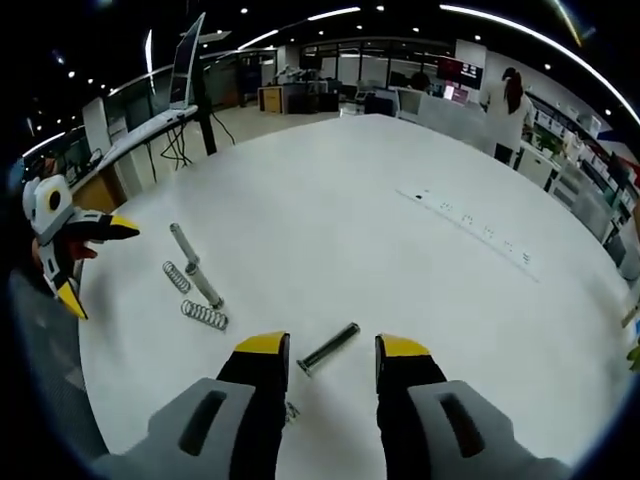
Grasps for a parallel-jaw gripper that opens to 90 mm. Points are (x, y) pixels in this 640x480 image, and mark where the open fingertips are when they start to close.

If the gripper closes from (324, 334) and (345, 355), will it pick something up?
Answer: Yes

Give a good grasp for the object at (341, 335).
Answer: [[318, 334], [342, 363]]

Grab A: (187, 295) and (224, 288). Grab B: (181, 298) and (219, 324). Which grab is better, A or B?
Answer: A

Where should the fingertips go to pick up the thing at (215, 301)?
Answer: [[187, 291], [223, 289]]

